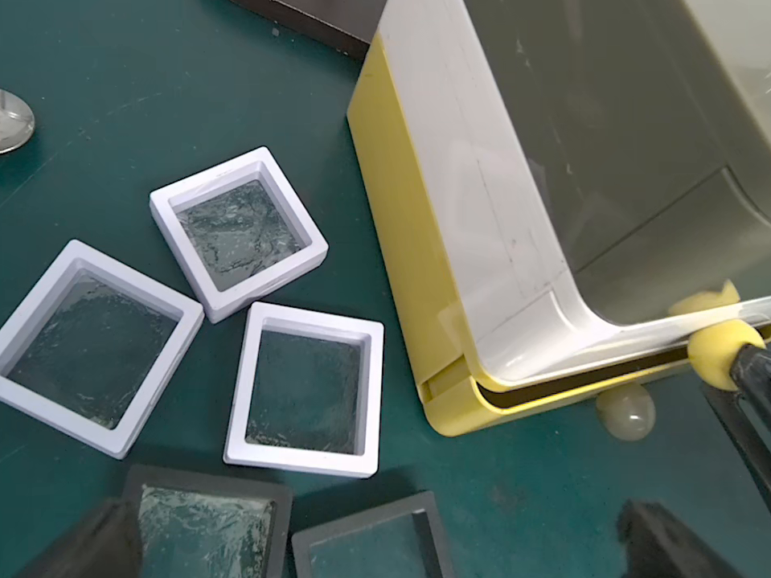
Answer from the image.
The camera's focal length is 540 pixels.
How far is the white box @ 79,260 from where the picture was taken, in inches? 9.9 inches
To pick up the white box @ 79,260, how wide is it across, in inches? 2.8 inches
